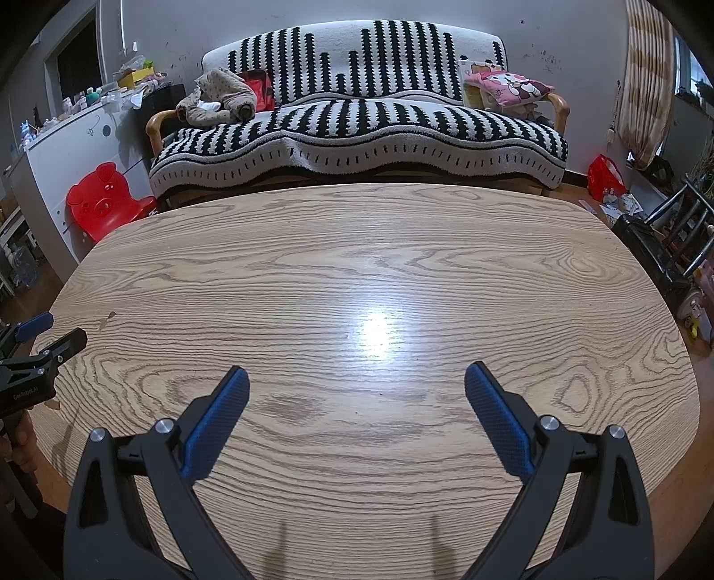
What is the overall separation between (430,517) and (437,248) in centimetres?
28.8

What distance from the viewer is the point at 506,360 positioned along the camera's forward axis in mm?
219

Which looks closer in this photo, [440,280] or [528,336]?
[528,336]

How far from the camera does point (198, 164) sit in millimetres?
781

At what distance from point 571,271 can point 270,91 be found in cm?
134.8

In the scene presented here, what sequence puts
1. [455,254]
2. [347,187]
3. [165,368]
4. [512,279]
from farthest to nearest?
[347,187] → [455,254] → [512,279] → [165,368]

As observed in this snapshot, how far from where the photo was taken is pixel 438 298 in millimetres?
273

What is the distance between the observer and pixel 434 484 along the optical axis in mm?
156

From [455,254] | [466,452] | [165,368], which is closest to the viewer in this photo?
[466,452]

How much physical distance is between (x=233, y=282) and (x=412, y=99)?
1194 mm

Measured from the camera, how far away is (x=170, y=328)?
26.1 cm

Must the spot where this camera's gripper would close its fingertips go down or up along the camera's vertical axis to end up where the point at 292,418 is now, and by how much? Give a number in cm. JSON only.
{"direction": "down", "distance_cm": 6.4}

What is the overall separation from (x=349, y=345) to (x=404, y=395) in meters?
0.067

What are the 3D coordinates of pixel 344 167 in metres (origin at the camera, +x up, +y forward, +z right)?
(0.401, 0.821, -0.044)

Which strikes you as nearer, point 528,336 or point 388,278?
point 528,336

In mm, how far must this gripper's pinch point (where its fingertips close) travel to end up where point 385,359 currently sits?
106

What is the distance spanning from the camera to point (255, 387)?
215mm

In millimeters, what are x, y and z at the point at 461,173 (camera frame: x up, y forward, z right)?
(400, 814, 345)

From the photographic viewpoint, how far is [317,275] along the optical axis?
0.997ft

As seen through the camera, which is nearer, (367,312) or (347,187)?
(367,312)

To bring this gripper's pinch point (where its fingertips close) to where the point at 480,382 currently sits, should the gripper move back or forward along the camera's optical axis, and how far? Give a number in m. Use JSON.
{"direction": "back", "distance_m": 0.032}

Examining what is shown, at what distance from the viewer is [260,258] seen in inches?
13.02

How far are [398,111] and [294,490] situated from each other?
0.986m

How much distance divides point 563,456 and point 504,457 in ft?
0.076

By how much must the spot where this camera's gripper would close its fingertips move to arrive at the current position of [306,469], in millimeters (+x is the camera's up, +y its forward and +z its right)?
(-94, 40, -40)

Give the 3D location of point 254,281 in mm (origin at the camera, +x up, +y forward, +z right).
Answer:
(13, 303, -121)

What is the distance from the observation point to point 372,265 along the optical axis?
0.310 m
